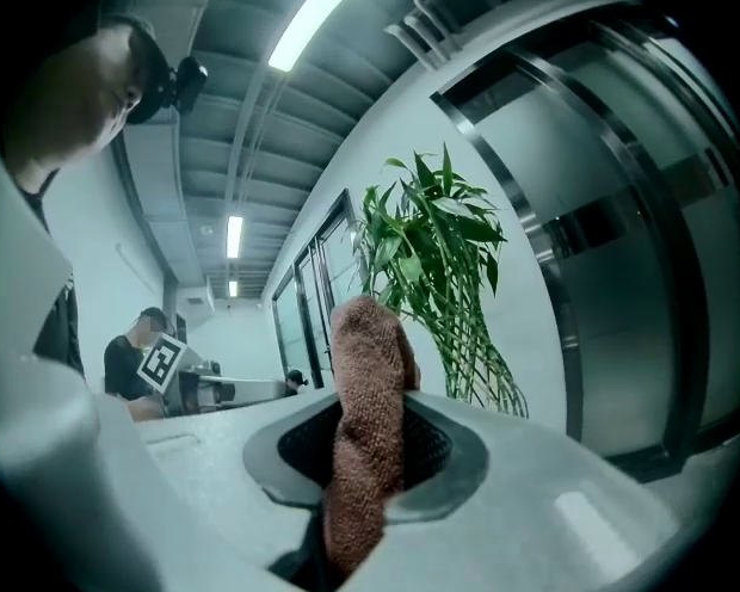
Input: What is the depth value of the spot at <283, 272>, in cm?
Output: 343.2
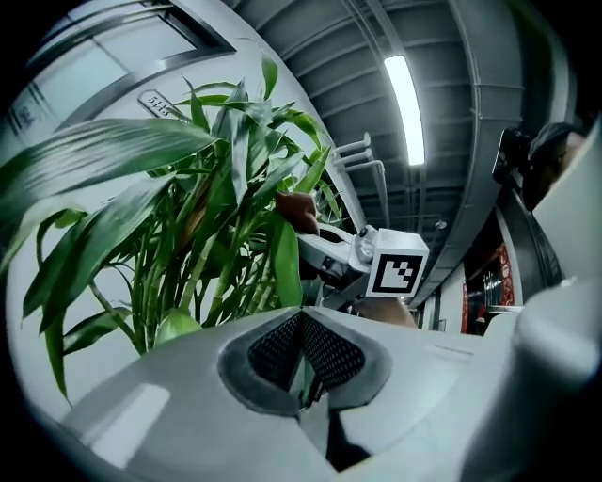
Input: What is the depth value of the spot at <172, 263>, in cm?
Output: 12.5
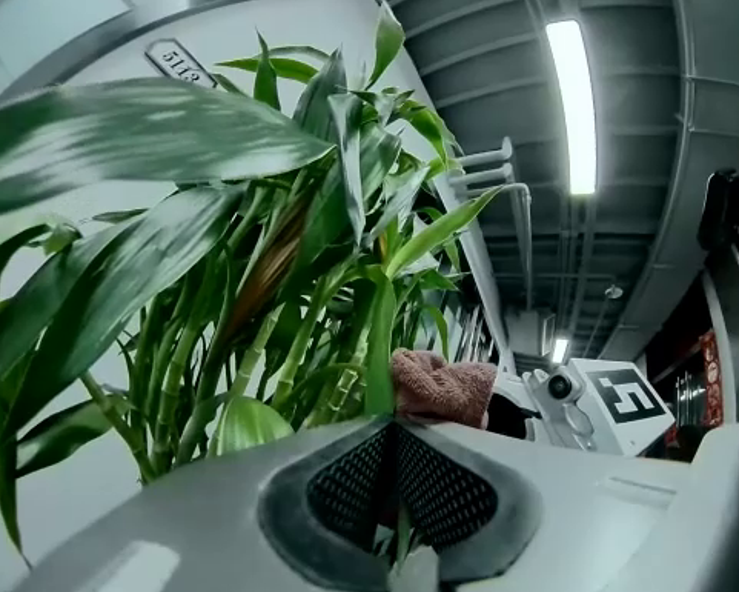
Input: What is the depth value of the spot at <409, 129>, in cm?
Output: 120.0
